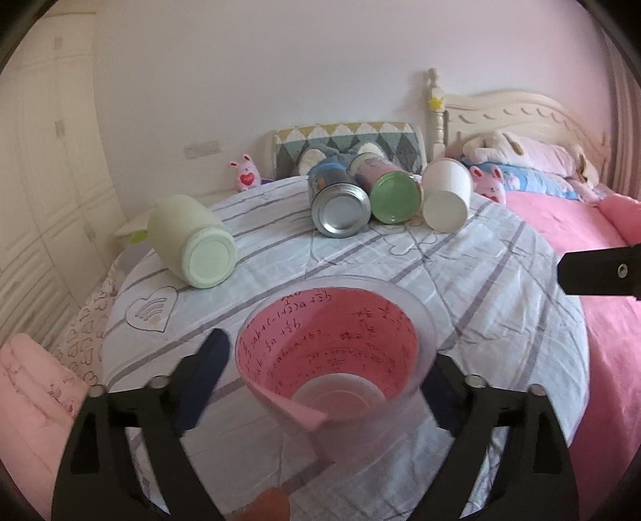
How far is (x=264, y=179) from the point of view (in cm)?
105.5

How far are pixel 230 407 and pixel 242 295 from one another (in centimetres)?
10.1

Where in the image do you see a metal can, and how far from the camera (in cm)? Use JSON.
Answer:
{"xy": [338, 204], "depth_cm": 24.7}

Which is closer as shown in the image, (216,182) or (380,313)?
(380,313)

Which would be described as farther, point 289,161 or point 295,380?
point 289,161

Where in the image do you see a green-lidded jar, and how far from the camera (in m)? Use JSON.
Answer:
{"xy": [390, 188], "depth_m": 0.258}

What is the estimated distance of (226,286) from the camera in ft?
0.695

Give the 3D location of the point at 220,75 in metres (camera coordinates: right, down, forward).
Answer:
(-0.523, -1.026, 0.985)

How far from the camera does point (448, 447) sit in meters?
0.082

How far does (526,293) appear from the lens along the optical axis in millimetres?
150

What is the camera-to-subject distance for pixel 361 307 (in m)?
0.096

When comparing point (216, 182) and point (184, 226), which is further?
point (216, 182)

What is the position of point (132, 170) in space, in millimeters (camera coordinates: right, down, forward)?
(-1324, -677, 1330)

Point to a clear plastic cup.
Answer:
[336, 352]

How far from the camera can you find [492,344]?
124mm

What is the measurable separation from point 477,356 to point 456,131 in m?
1.298

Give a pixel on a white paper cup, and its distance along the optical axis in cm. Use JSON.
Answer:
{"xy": [446, 194], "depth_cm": 22.5}

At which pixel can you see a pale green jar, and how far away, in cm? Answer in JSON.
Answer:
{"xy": [192, 240], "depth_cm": 18.4}

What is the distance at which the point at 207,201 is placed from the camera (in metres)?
1.295

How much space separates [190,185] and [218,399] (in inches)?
62.36

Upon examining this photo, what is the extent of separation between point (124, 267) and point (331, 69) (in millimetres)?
1414

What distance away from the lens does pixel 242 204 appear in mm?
396
